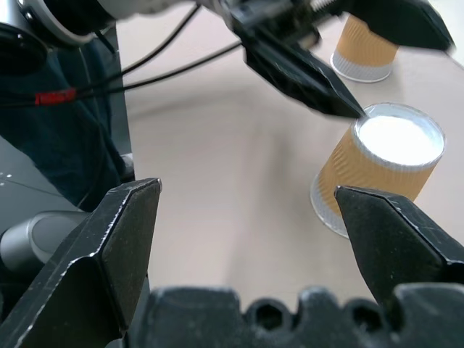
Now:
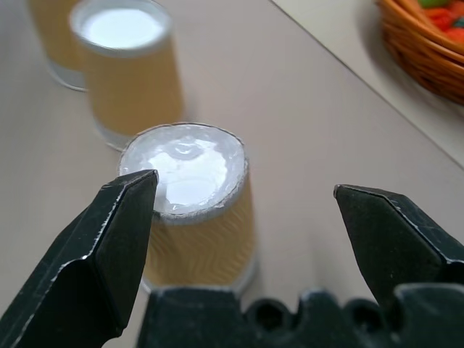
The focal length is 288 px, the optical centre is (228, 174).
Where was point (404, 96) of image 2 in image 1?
out of view
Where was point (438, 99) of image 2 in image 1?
out of view
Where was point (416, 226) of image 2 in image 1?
on the gripper
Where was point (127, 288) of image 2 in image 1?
on the gripper
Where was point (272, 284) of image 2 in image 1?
out of view
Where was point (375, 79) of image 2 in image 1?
out of view
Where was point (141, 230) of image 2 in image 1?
on the gripper
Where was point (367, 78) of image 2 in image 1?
out of view
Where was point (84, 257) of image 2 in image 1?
on the gripper
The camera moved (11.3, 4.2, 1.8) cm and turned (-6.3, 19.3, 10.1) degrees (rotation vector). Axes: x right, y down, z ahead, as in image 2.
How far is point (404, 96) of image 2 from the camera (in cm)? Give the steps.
Match in image 1: out of view, so can't triangulate
Estimated depth ~ 28.7 cm
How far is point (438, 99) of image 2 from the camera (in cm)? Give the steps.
Match in image 1: out of view, so can't triangulate
Estimated depth ~ 29.2 cm
